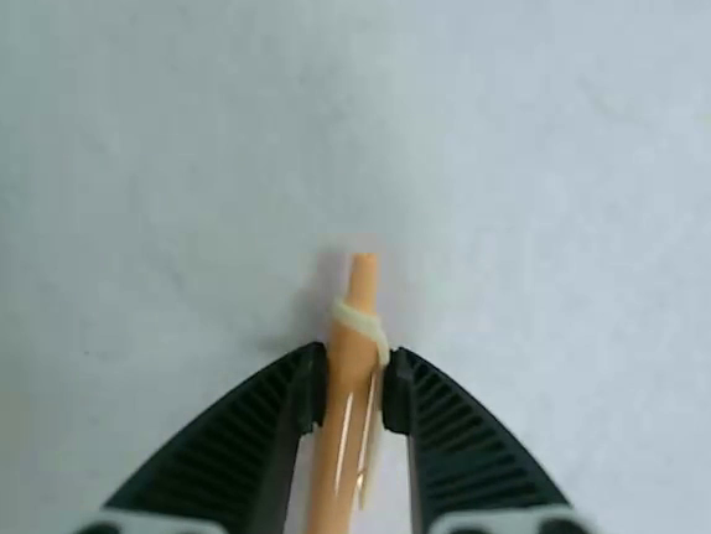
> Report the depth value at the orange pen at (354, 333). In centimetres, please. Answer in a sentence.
Measured from the camera, the orange pen at (354, 333) is 12.9 cm away.
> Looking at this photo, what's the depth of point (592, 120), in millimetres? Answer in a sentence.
The range from the camera to point (592, 120) is 135 mm.
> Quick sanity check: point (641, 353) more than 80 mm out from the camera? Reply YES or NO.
YES.
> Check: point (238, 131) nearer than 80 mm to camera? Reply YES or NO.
NO.
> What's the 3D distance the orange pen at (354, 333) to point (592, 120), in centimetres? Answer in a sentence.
The estimated distance from point (592, 120) to the orange pen at (354, 333) is 7.7 cm.
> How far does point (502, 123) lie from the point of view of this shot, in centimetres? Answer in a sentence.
Point (502, 123) lies at roughly 13.4 cm from the camera.
